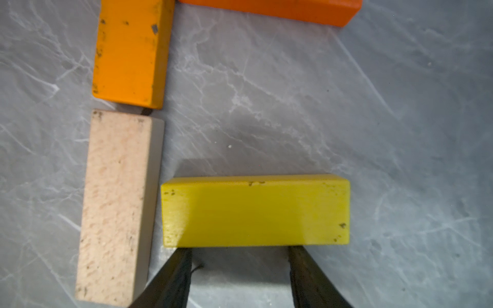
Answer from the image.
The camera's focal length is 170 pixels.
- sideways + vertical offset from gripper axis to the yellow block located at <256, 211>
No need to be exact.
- 0.01 metres to the right / 0.03 metres up
